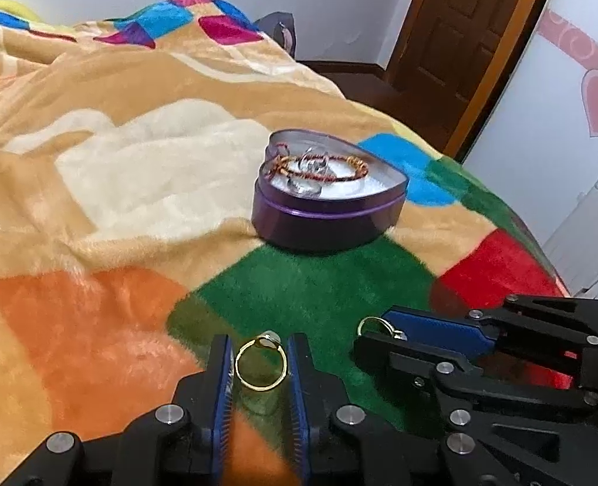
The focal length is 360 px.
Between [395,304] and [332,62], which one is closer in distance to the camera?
[395,304]

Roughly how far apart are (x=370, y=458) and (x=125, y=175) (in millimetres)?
231

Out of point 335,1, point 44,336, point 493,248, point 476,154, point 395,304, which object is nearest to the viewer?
point 44,336

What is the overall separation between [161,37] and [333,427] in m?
0.753

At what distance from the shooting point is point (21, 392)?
0.089 m

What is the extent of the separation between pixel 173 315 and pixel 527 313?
0.179 m

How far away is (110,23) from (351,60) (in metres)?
1.722

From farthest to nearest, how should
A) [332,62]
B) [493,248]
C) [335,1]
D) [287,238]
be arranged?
[332,62] > [335,1] > [493,248] > [287,238]

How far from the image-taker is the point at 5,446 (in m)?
0.075

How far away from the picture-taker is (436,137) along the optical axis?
71.20 inches

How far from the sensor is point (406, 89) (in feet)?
6.703

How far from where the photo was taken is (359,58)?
2.047 meters

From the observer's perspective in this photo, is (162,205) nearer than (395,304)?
No

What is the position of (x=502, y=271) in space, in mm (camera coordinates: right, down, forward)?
(151, 20, 237)

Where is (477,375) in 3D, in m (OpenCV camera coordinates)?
(0.072, 0.051, 0.123)

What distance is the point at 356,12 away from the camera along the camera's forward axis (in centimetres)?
174.0

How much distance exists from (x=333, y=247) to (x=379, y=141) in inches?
6.67

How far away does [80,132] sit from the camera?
241 millimetres

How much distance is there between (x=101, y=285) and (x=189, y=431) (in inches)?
4.83

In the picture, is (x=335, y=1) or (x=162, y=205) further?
(x=335, y=1)

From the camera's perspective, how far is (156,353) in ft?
0.439

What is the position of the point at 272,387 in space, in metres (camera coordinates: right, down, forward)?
(-0.011, 0.062, 0.147)

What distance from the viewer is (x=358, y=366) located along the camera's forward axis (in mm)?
166
